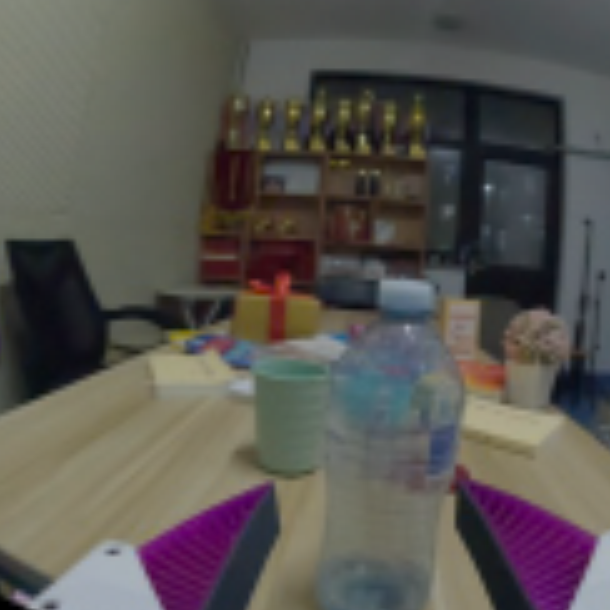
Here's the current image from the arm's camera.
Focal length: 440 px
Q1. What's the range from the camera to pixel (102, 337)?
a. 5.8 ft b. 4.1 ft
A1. a. 5.8 ft

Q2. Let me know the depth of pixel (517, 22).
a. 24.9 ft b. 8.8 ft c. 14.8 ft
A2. b. 8.8 ft

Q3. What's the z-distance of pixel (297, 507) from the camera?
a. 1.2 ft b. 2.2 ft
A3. a. 1.2 ft

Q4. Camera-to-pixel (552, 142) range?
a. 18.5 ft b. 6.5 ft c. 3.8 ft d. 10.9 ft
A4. d. 10.9 ft

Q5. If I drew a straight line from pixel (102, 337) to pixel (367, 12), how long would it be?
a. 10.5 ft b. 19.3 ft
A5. a. 10.5 ft

